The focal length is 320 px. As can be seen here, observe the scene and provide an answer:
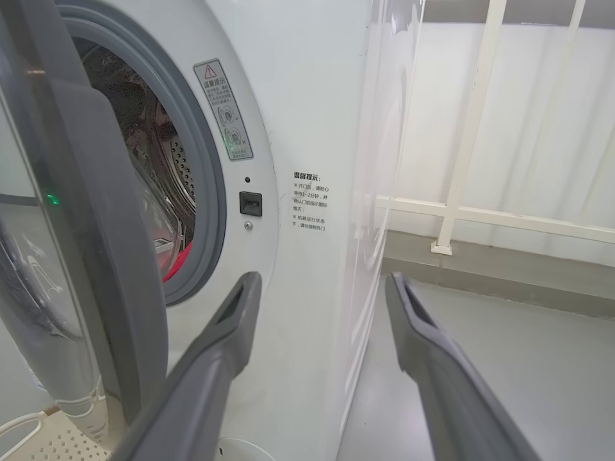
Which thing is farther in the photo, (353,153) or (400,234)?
(400,234)

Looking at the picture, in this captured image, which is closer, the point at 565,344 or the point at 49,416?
the point at 49,416

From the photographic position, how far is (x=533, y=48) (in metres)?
1.02

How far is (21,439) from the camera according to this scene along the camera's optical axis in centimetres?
41.7

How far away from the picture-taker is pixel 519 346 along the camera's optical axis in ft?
2.69

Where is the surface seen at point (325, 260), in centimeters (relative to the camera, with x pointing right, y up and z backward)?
(1.5, -2.7, -27.4)

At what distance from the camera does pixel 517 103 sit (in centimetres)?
107.4

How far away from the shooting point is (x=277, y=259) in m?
0.29

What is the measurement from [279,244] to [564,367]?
2.912 ft

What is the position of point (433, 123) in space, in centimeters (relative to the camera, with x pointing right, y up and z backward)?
(46.4, 39.4, -118.2)

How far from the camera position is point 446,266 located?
1099 millimetres

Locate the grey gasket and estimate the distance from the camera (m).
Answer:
[216,186], 0.309 m

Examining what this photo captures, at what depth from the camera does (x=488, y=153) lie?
114.8cm

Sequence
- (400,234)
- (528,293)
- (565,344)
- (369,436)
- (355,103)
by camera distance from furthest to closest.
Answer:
(400,234) → (528,293) → (565,344) → (369,436) → (355,103)

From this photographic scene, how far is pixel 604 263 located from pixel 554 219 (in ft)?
0.93

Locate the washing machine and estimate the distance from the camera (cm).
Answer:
(314,97), 23.2 cm

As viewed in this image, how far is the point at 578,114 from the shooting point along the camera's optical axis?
101.2 cm

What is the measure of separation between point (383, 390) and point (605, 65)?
1188 mm

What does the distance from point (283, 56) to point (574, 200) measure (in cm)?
127.7
